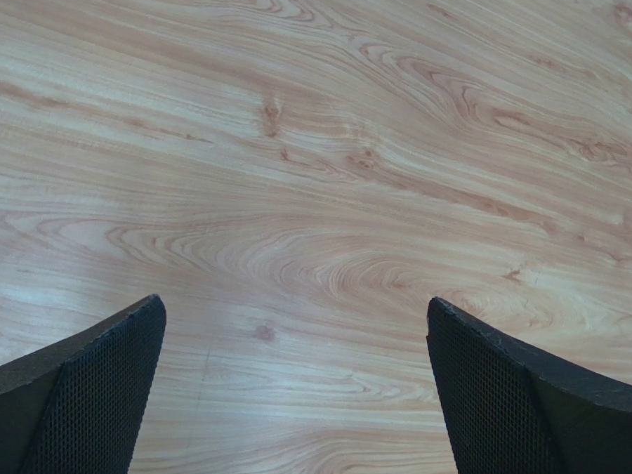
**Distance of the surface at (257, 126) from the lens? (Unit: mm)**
approx. 361mm

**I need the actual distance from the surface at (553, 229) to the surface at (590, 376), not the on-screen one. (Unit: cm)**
approx. 45.3cm

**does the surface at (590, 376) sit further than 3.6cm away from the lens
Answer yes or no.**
yes

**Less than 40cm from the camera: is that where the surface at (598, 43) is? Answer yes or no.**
no

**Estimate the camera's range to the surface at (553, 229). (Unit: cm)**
approx. 49.0cm

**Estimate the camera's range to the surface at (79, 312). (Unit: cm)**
approx. 29.5cm

